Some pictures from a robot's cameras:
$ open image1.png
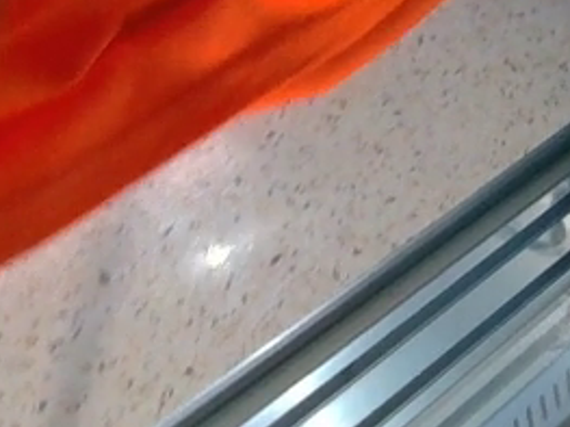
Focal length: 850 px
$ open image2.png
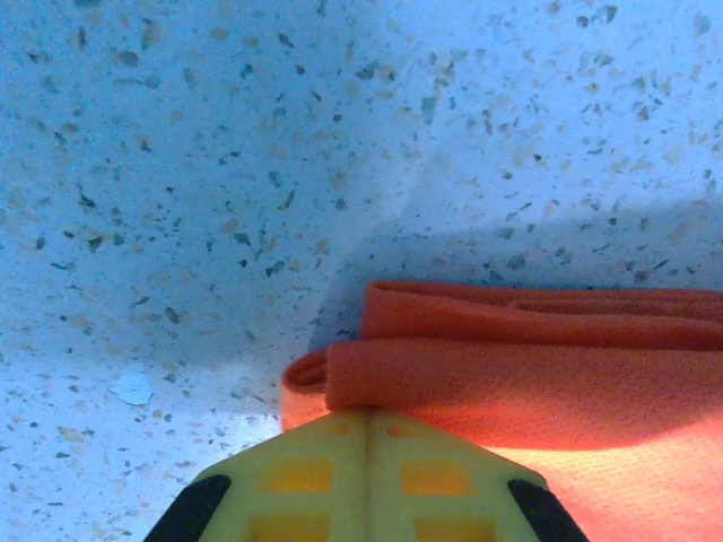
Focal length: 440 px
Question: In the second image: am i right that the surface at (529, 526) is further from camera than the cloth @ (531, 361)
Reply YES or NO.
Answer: NO

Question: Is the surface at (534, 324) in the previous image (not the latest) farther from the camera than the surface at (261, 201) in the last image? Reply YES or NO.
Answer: YES

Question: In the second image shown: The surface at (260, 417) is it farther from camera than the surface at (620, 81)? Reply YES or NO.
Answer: YES

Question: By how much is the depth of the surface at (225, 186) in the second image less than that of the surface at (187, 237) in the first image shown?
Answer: 0.227 m

